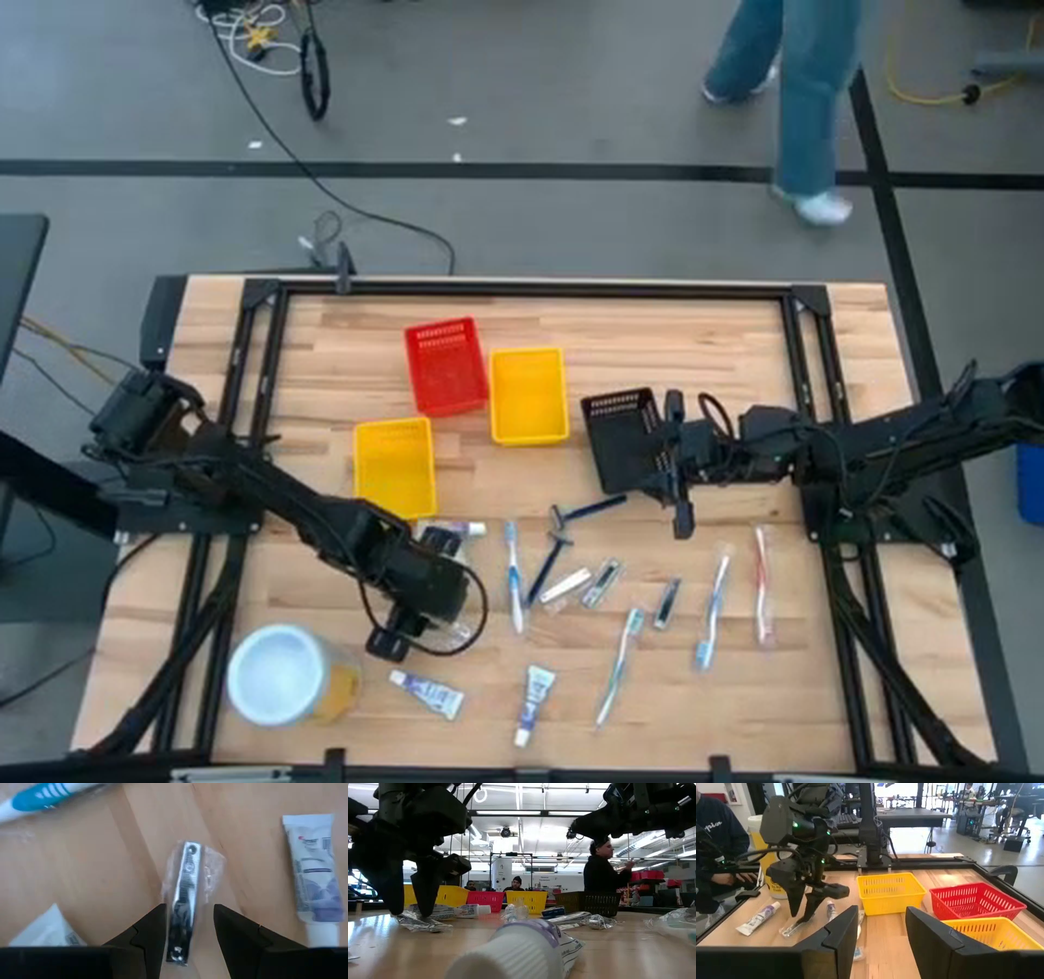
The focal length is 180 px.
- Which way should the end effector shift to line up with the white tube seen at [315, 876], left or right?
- right
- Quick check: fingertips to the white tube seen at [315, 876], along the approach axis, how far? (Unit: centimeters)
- roughly 2.0 centimeters
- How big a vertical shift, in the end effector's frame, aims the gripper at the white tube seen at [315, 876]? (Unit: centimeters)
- up 1.8 centimeters
